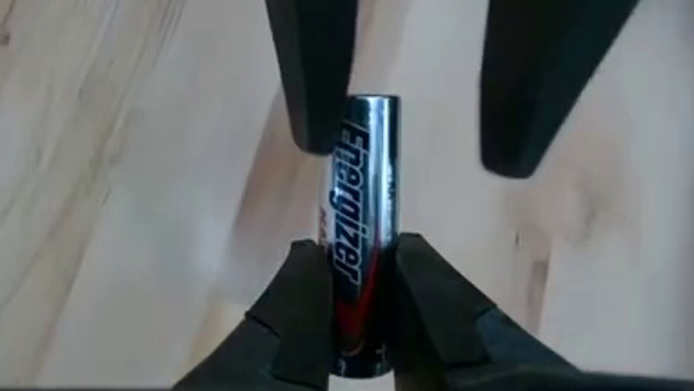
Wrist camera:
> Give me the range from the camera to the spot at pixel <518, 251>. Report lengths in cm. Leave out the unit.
25.0
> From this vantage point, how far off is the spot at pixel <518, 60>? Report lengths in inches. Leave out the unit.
4.1
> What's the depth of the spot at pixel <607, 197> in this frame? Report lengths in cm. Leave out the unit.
27.3
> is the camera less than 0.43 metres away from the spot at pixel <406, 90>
Yes
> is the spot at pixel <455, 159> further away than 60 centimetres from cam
No
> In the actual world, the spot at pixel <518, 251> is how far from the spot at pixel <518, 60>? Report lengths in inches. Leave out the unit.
6.3
